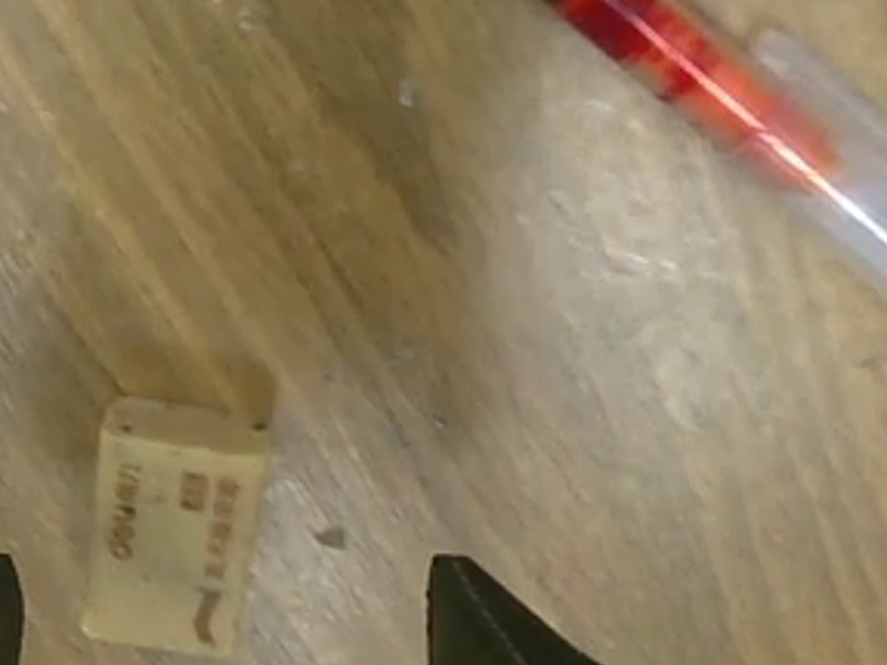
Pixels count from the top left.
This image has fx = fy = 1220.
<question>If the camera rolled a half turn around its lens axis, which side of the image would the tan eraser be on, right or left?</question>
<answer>Right</answer>
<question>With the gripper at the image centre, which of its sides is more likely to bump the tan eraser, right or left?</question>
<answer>Left</answer>
